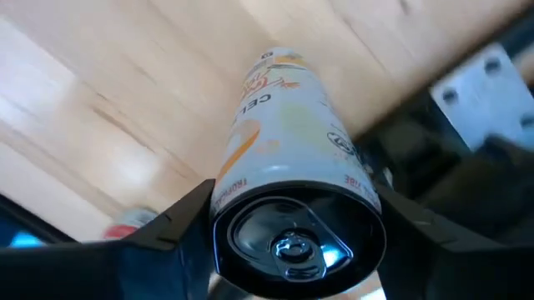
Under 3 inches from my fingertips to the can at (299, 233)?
yes
